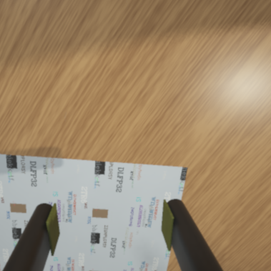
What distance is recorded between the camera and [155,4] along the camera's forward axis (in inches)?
7.48

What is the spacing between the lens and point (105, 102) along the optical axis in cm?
21.1

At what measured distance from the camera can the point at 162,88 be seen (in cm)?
21.4

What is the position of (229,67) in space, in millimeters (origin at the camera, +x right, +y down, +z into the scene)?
(100, -74, 218)

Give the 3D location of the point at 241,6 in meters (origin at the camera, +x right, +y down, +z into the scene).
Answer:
(0.104, -0.129, 0.202)

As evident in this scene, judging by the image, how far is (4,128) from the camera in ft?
0.669

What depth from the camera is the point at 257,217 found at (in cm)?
28.1

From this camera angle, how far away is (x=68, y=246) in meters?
0.261

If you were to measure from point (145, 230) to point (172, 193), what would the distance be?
0.067 meters

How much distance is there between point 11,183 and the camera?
22.4 centimetres

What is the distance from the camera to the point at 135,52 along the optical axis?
200 mm

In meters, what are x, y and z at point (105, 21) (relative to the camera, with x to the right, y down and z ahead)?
(-0.031, -0.115, 0.188)

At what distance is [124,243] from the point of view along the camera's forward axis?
0.270m

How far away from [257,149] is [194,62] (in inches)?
5.28
